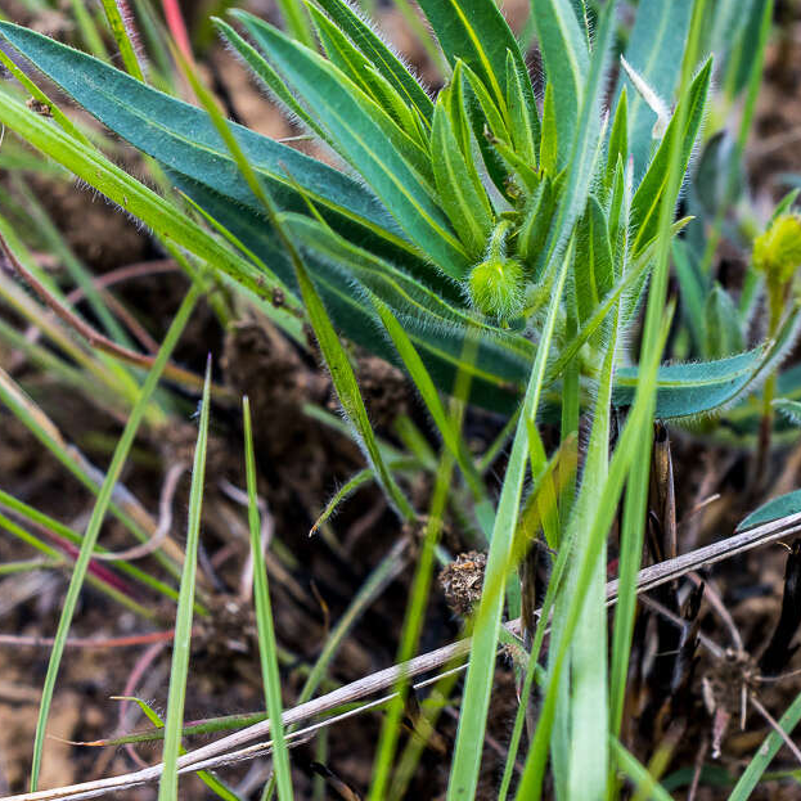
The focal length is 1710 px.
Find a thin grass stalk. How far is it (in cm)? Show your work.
Position in the image: (100, 520)
Endpoints: (30, 784), (194, 284)
Size in pixels = sqrt((194 - 30)^2 + (784 - 284)^2) = 526 px
Real size ≈ 6.3 cm
Distance from the camera = focal length * real size / size in pixels = 1710 * 6.3 / 526 = 20.5 cm
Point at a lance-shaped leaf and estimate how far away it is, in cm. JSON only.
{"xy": [201, 140], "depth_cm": 20.2}
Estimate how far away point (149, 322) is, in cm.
26.9
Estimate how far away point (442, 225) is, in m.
0.199
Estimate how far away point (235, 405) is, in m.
0.248
